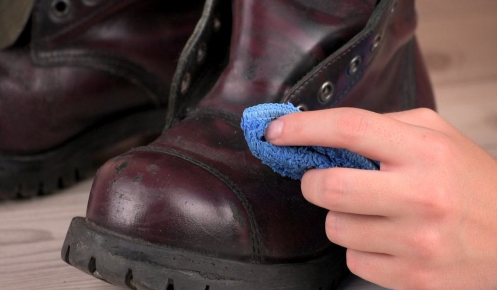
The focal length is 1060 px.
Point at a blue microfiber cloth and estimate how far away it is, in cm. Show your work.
Position in the image: (293, 153)
Edges: (241, 124), (376, 170)
Span in pixels = sqrt((376 - 241)^2 + (170 - 124)^2) = 143 px
Physical span ≈ 7.8 cm
Distance from the camera = focal length * physical span / span in pixels = 1060 * 7.8 / 143 = 57.8 cm
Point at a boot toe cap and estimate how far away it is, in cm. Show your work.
Position in the image: (170, 205)
Edges: (95, 180), (249, 230)
Span in pixels = sqrt((249 - 95)^2 + (230 - 180)^2) = 162 px
Physical span ≈ 9.1 cm
Distance from the camera = focal length * physical span / span in pixels = 1060 * 9.1 / 162 = 59.5 cm
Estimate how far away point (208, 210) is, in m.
0.596
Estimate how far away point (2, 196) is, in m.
0.792
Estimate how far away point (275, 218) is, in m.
0.616
